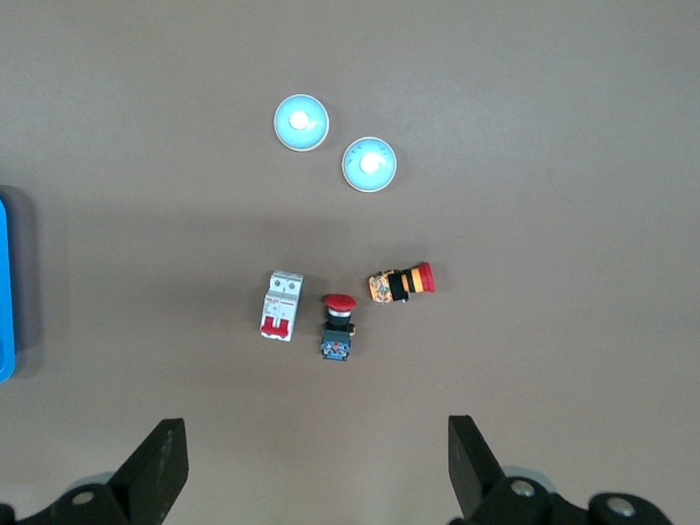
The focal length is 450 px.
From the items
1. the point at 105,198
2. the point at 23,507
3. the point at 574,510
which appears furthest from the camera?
the point at 23,507

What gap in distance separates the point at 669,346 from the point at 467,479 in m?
0.58

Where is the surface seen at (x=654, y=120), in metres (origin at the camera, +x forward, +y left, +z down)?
(0.509, -0.350, -0.164)

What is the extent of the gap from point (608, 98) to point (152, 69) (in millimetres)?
530

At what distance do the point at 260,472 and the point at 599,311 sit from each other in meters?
0.51

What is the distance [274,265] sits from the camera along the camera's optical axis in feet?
1.85

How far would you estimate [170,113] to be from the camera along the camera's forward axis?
1.732ft

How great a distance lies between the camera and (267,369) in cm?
59.3

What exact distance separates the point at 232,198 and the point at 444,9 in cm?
32.6

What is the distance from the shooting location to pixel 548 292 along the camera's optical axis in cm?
55.8

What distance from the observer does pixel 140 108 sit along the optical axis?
0.53 metres

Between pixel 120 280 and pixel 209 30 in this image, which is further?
pixel 120 280

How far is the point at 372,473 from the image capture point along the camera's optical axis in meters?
0.62

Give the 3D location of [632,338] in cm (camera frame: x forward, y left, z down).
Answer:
(56.7, -36.1, 9.7)

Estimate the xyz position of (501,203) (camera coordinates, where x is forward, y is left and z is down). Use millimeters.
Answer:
(537, -183, -71)

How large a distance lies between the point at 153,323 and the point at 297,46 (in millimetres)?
392

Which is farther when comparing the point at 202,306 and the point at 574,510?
the point at 202,306

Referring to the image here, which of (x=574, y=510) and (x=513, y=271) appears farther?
(x=513, y=271)

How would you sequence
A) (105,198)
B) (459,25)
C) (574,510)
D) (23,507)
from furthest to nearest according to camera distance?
(23,507), (105,198), (459,25), (574,510)

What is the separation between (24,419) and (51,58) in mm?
491

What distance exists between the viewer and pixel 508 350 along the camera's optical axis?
0.58 metres

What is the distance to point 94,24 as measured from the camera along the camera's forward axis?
50.9 cm

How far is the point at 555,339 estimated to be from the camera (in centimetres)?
57.0
